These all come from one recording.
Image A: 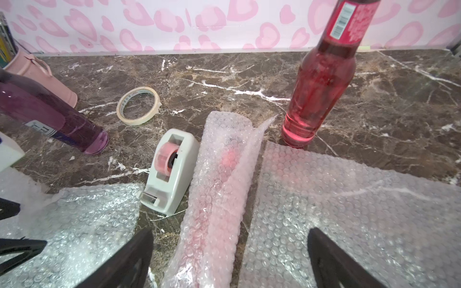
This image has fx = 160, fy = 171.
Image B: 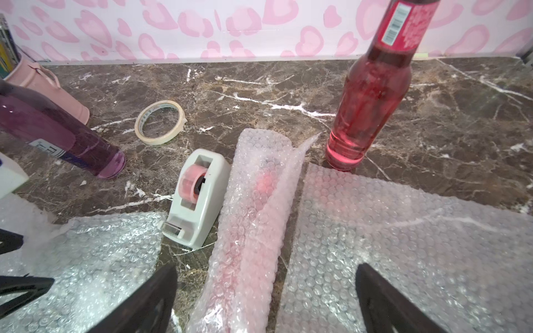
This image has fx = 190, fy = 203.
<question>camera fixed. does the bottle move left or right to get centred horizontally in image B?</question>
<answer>Left.</answer>
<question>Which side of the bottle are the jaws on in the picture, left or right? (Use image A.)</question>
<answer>Left.</answer>
